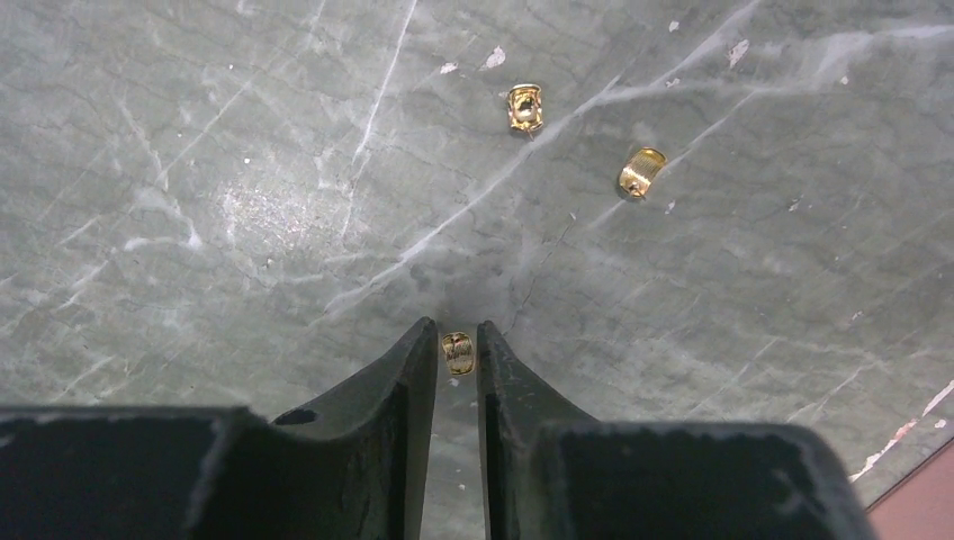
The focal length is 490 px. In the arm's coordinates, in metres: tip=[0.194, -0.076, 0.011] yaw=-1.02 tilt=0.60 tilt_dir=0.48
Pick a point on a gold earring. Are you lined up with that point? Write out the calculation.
Gold earring: pixel (524, 109)
Spot straight below the gripper: (455, 318)
Gap right in the image ≈ 0.020 m
Gap up in the image ≈ 0.065 m
Image right, in the arm's axes = (cos(yaw), sin(yaw)) = (cos(-1.02), sin(-1.02)) = (0.523, -0.852)
Image up, in the arm's axes = (-sin(yaw), cos(yaw)) = (0.852, 0.523)
Move = gap right · image right + gap up · image up = 0.020 · (0.523, -0.852) + 0.065 · (0.852, 0.523) = (0.066, 0.017) m
Goal = tip + move = (0.194, -0.076) + (0.066, 0.017) = (0.260, -0.059) m
Distance to move = √(0.066² + 0.017²) = 0.068 m
Lined up (within 0.02 m)? 0.068 ≥ 0.02, so no
